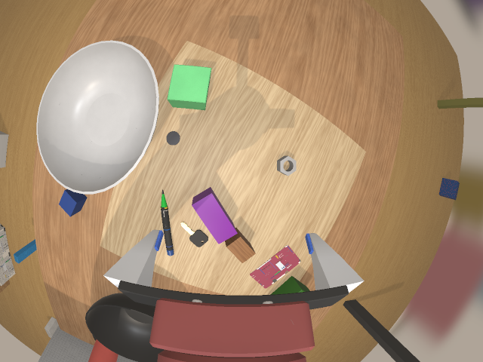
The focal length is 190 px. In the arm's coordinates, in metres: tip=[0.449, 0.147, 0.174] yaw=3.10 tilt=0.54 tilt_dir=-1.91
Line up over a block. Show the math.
Block: pixel (213, 216)
Where the gripper would land: (217, 189)
Error right in the image ≈ -0.007 m
Error up in the image ≈ -0.026 m
Image right, in the arm's axes = (cos(yaw), sin(yaw)) = (cos(3.10), sin(3.10)) = (-0.999, 0.042)
Image up, in the arm's axes = (-sin(yaw), cos(yaw)) = (-0.042, -0.999)
Move = error right × image right + error up × image up = -0.007 × (-0.999, 0.042) + (-0.026) × (-0.042, -0.999) = (0.008, 0.026) m
New position = tip + move = (0.449, 0.147) + (0.008, 0.026) = (0.457, 0.173) m
Length of the move = √(0.008² + 0.026²) = 0.027 m
Already lined up (within 0.02 m)? 0.027 ≥ 0.02, so no
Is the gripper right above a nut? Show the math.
Nut: pixel (290, 167)
Where the gripper would land: (217, 189)
Error right in the image ≈ 0.110 m
Error up in the image ≈ 0.034 m
Image right, in the arm's axes = (cos(yaw), sin(yaw)) = (cos(3.10), sin(3.10)) = (-0.999, 0.042)
Image up, in the arm's axes = (-sin(yaw), cos(yaw)) = (-0.042, -0.999)
Move = error right × image right + error up × image up = 0.110 × (-0.999, 0.042) + 0.034 × (-0.042, -0.999) = (-0.111, -0.029) m
New position = tip + move = (0.449, 0.147) + (-0.111, -0.029) = (0.338, 0.118) m
Length of the move = √((-0.111)² + (-0.029)²) = 0.115 m
Lined up (within 0.02 m)? 0.115 ≥ 0.02, so no
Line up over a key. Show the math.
Key: pixel (195, 235)
Where the gripper would land: (217, 189)
Error right in the image ≈ -0.033 m
Error up in the image ≈ -0.071 m
Image right, in the arm's axes = (cos(yaw), sin(yaw)) = (cos(3.10), sin(3.10)) = (-0.999, 0.042)
Image up, in the arm's axes = (-sin(yaw), cos(yaw)) = (-0.042, -0.999)
Move = error right × image right + error up × image up = -0.033 × (-0.999, 0.042) + (-0.071) × (-0.042, -0.999) = (0.036, 0.070) m
New position = tip + move = (0.449, 0.147) + (0.036, 0.070) = (0.485, 0.217) m
Length of the move = √(0.036² + 0.070²) = 0.079 m
Already lined up (within 0.02 m)? 0.079 ≥ 0.02, so no
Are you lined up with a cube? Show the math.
Cube: pixel (189, 87)
Where the gripper would land: (217, 189)
Error right in the image ≈ -0.038 m
Error up in the image ≈ 0.131 m
Image right, in the arm's axes = (cos(yaw), sin(yaw)) = (cos(3.10), sin(3.10)) = (-0.999, 0.042)
Image up, in the arm's axes = (-sin(yaw), cos(yaw)) = (-0.042, -0.999)
Move = error right × image right + error up × image up = -0.038 × (-0.999, 0.042) + 0.131 × (-0.042, -0.999) = (0.032, -0.132) m
New position = tip + move = (0.449, 0.147) + (0.032, -0.132) = (0.481, 0.015) m
Length of the move = √(0.032² + (-0.132)²) = 0.136 m
Lined up (within 0.02 m)? 0.136 ≥ 0.02, so no
